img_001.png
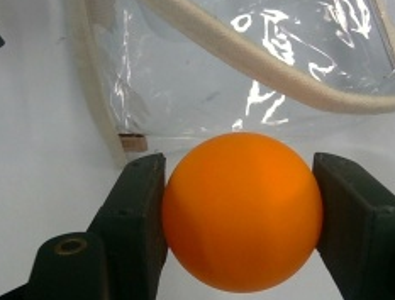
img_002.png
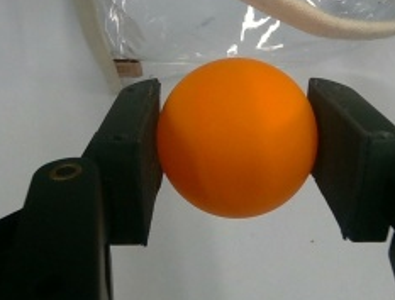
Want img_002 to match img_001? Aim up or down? up
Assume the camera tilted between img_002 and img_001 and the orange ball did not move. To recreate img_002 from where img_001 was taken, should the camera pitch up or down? down
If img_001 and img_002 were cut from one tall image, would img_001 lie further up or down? up
